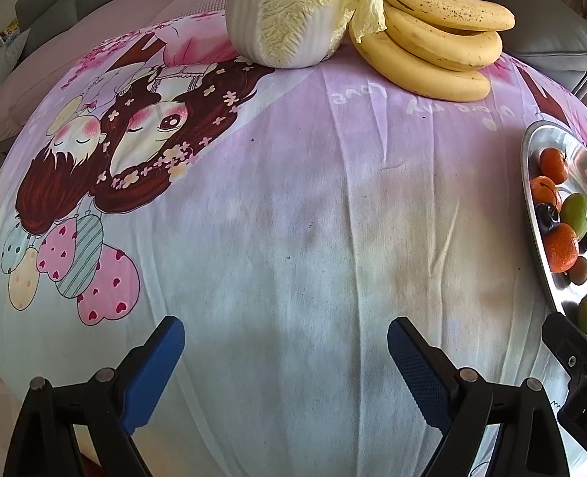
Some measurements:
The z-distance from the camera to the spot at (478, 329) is 14 cm.
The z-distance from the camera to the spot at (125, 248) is 17 cm.
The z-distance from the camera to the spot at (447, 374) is 7 cm.
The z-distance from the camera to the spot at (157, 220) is 18 cm.
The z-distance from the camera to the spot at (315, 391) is 13 cm.
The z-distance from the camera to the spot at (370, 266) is 16 cm.
